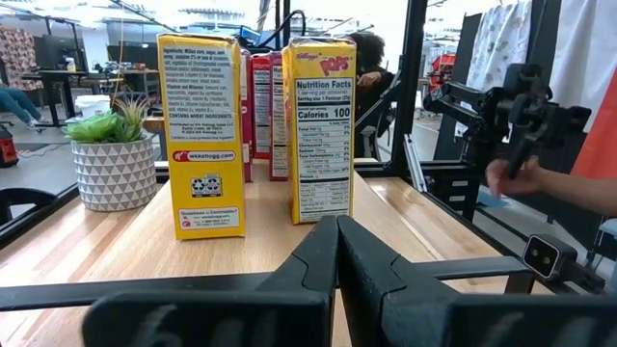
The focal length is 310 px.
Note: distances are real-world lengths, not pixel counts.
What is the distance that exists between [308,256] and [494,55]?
3707 mm

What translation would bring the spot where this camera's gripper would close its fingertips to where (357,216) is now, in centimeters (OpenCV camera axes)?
(2.7, 1.2, 13.5)

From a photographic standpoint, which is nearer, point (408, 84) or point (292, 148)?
point (292, 148)

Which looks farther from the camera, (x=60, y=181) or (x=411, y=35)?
(x=60, y=181)

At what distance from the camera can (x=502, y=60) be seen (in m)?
2.978

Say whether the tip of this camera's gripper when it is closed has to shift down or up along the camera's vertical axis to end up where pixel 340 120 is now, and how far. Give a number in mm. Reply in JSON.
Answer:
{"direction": "up", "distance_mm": 54}

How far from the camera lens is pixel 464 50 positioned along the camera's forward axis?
11.846 feet

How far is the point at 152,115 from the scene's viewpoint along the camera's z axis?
1.792 metres

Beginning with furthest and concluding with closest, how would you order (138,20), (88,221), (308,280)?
(138,20) > (88,221) > (308,280)

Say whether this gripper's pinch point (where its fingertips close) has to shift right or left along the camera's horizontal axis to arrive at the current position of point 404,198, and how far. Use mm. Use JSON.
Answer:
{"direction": "right", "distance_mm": 195}

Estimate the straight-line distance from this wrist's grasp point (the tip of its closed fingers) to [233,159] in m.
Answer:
0.099

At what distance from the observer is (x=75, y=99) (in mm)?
4827

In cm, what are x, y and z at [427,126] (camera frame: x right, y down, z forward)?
(207.5, -87.4, 551.8)

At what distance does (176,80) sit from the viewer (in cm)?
16.8

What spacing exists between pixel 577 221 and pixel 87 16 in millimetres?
6511

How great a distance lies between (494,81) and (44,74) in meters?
6.052

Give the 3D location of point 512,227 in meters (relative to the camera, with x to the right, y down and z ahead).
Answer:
(1.686, 0.433, 2.585)

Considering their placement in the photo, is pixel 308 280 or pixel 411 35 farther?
pixel 411 35

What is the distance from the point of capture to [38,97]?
190.07 inches

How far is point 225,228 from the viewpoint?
0.205 metres

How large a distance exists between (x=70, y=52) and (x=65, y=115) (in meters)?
1.022

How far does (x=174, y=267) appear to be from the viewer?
6.90 inches

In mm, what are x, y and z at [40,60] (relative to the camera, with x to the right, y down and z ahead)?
(-4024, -1726, 4603)

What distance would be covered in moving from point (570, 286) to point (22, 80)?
637.3 centimetres

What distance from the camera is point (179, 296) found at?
0.035 metres

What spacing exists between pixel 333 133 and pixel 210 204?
0.090 metres

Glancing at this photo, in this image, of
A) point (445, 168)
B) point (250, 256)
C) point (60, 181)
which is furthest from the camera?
point (60, 181)
